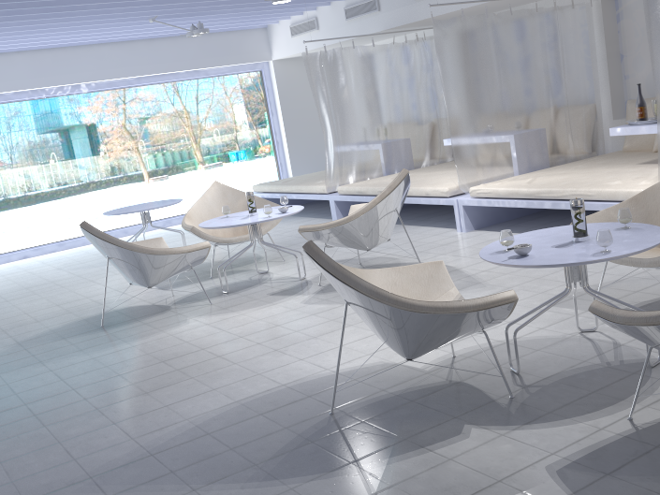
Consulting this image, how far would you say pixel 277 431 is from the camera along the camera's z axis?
3.48 m

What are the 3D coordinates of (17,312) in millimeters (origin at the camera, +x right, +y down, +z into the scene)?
(-2592, 537, 7092)

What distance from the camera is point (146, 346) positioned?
5238 millimetres

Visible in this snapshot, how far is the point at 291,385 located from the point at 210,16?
6775 millimetres

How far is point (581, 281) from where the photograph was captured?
11.9 feet

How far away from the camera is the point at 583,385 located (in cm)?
339

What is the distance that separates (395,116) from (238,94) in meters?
4.60

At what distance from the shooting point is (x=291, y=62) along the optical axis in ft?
39.2

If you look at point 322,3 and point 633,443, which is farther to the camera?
point 322,3

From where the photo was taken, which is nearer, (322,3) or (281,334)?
(281,334)

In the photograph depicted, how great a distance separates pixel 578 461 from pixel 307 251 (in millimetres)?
1350

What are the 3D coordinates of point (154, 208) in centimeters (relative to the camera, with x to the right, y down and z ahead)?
(-177, -40, 852)

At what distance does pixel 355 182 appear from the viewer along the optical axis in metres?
9.10

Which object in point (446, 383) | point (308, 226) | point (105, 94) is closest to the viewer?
point (446, 383)

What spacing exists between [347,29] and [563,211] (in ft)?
12.8

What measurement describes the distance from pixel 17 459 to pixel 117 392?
0.77 meters

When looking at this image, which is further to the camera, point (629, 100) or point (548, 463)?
point (629, 100)

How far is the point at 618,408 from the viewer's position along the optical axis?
310 centimetres

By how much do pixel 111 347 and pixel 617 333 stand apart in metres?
3.12

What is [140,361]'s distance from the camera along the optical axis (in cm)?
492

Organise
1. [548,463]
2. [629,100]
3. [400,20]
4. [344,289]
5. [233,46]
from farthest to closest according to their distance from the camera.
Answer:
[233,46], [400,20], [629,100], [344,289], [548,463]

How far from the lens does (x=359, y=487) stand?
112 inches

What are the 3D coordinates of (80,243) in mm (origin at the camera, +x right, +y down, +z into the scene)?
(-3154, -48, 10782)
